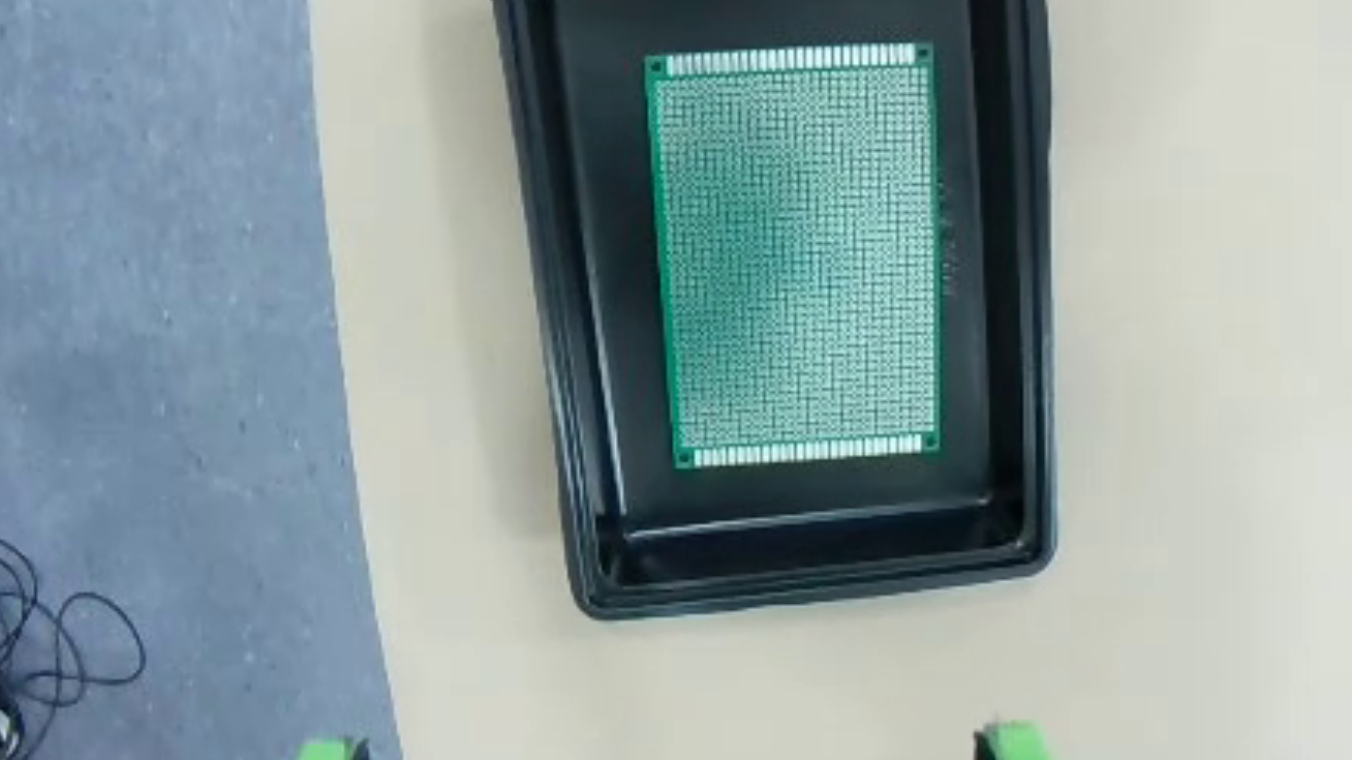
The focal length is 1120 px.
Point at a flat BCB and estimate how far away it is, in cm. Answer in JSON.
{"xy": [798, 255], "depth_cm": 31.1}
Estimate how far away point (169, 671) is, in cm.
137.9
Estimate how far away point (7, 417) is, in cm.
127.0
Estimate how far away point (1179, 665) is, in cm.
35.5
